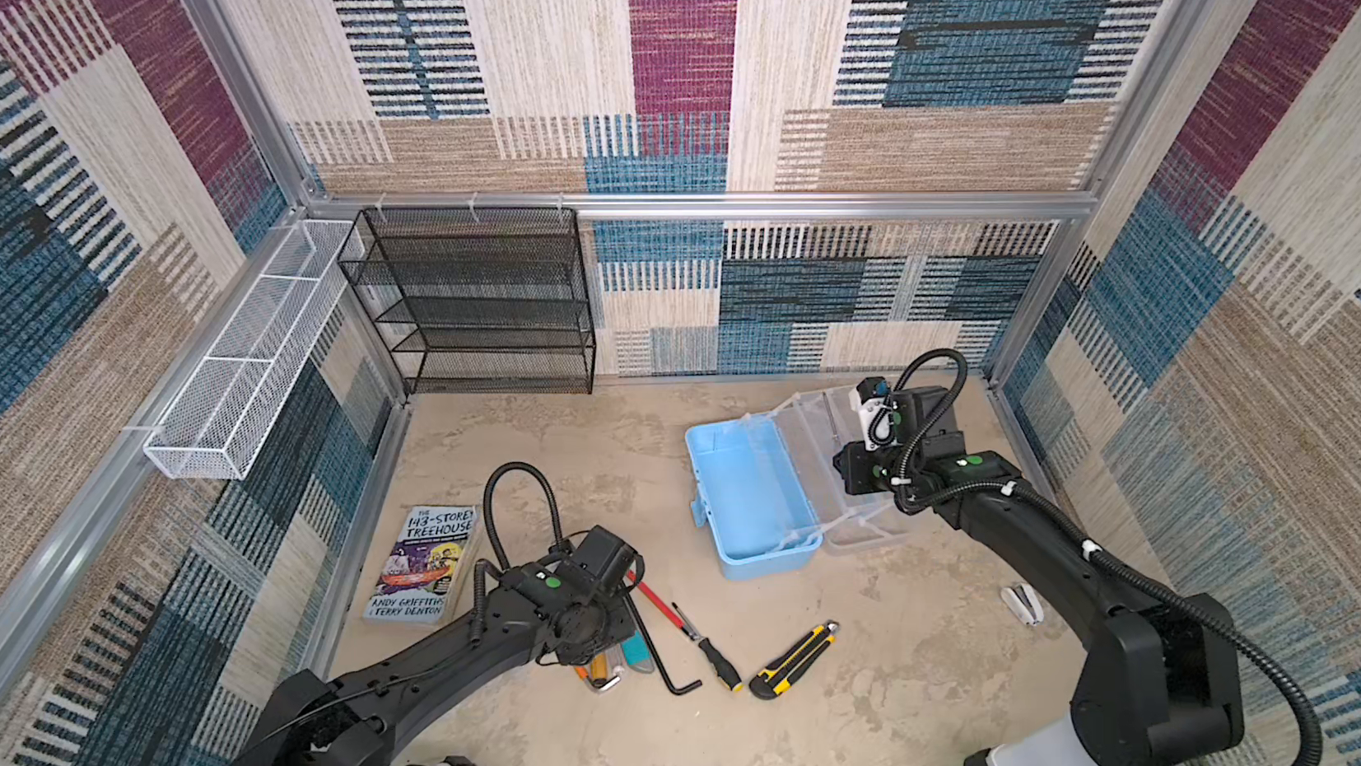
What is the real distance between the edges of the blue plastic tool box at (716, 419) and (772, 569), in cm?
28.2
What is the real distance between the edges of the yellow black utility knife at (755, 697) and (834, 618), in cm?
16.4
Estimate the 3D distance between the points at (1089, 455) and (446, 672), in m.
1.013
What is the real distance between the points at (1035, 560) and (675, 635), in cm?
51.4
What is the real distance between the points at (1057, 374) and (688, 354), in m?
0.660
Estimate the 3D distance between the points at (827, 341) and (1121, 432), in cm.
50.2
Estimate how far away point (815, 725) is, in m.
0.829
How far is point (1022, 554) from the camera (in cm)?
55.7
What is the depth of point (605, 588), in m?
0.686
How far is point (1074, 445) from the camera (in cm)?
105.1
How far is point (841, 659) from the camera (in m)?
0.888
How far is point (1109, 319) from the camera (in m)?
0.955
